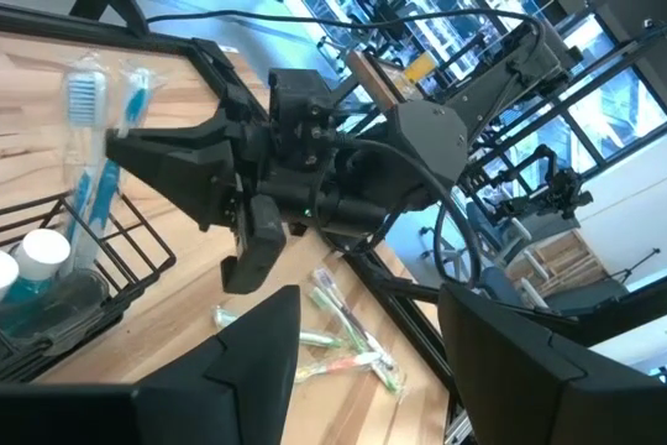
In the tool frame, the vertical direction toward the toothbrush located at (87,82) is up.
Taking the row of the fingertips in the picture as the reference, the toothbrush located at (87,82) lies above it.
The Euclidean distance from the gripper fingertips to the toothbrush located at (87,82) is 17.7 cm.
